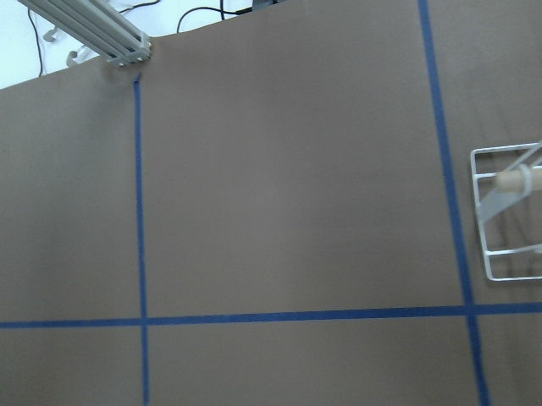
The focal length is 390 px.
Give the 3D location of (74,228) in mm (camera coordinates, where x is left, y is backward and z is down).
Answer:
(314, -623, 43)

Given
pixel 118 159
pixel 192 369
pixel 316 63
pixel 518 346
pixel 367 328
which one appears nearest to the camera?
pixel 518 346

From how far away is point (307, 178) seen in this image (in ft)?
1.602

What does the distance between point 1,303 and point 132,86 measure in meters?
0.436

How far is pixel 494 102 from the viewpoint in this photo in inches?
16.03

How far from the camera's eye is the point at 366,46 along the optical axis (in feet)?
1.553

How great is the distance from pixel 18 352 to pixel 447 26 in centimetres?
78.7

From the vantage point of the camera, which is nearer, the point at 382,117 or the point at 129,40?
the point at 382,117

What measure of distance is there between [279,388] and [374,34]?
0.443 meters

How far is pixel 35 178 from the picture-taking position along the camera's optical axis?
642 mm

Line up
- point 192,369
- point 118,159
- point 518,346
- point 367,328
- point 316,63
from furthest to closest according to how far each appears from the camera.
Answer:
point 118,159, point 192,369, point 316,63, point 367,328, point 518,346

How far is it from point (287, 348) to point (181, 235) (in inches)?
8.55

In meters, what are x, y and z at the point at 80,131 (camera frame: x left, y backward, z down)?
(0.305, -0.624, -0.112)

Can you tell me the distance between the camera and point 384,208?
445mm

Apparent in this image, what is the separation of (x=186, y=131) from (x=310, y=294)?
29.7 cm

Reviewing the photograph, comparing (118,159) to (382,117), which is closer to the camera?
(382,117)

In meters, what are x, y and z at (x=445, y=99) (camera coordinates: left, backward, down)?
(-0.189, -0.429, -0.112)

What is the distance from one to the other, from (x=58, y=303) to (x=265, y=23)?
0.534 m

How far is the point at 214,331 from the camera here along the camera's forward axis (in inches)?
20.54

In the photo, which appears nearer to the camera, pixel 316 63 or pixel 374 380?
pixel 374 380

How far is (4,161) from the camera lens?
0.662 meters

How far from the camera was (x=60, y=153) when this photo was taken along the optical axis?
632 millimetres

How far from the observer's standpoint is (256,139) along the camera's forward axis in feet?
1.724
